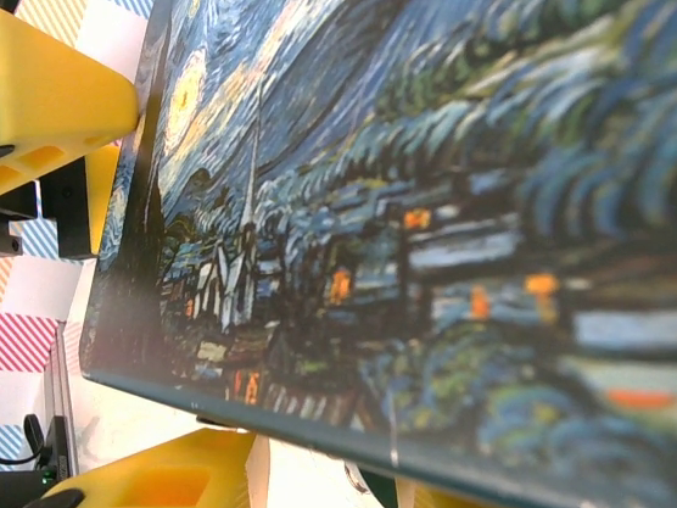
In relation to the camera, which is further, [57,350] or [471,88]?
[57,350]

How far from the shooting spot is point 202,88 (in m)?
0.09

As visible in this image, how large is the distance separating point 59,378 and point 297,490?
1.728 feet

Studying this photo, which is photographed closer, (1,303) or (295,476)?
(295,476)

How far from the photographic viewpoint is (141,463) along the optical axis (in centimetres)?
7.0

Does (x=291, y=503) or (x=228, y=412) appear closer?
(x=228, y=412)

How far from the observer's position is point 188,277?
3.06 inches

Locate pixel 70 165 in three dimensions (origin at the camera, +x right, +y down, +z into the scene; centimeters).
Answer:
(-13.1, -4.4, 22.8)

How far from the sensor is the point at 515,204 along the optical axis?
3.4 cm

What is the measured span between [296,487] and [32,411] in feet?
2.29

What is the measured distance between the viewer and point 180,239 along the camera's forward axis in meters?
0.09

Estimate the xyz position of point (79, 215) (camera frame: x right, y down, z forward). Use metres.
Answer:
(-0.127, -0.019, 0.228)

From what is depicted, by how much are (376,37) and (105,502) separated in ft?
0.22

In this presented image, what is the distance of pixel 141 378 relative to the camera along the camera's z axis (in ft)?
0.28

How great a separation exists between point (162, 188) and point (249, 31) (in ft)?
0.13

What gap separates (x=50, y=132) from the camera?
11.6 cm

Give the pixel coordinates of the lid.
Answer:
(424, 205)

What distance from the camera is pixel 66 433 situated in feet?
1.52
